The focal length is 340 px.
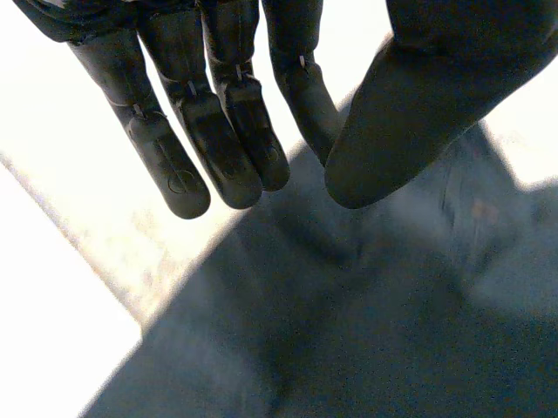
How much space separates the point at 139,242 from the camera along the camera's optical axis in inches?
19.71

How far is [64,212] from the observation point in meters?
0.501

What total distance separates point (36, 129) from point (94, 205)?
0.472ft

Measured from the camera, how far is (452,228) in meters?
0.494

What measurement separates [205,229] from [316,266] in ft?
0.564

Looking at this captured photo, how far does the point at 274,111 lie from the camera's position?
505 mm

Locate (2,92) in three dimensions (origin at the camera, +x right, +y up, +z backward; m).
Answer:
(-0.411, 0.177, -0.502)

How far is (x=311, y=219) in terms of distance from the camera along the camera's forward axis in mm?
504

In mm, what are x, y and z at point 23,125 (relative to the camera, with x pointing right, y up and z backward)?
(-380, 128, -502)

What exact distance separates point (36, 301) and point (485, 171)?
65.4 cm

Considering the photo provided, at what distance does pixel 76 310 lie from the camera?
451mm

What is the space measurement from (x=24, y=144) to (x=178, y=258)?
28.4 centimetres

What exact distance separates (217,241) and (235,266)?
4.5cm

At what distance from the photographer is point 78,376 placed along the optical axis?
439mm

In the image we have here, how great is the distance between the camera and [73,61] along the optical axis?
506 millimetres

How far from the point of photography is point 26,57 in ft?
1.651

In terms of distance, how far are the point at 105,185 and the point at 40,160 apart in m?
0.104

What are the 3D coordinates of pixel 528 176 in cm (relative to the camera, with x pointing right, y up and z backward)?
(36.9, 5.3, -50.3)
